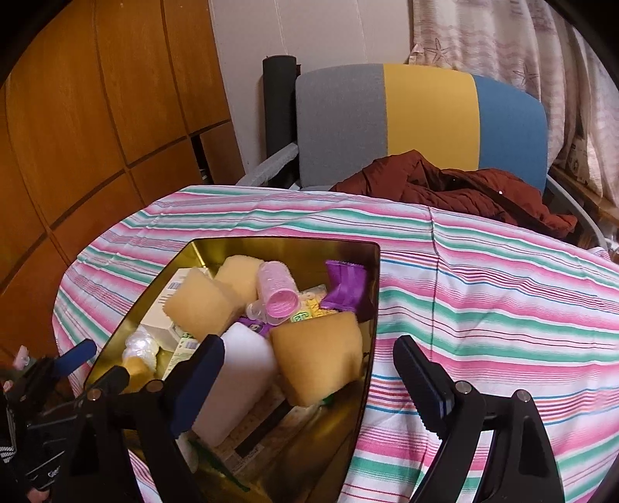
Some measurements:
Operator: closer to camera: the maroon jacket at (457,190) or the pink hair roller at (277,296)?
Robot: The closer one is the pink hair roller.
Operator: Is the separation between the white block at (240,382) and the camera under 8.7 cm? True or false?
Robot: False.
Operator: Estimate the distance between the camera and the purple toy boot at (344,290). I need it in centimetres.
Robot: The camera is 23.5 cm from the purple toy boot at (344,290).
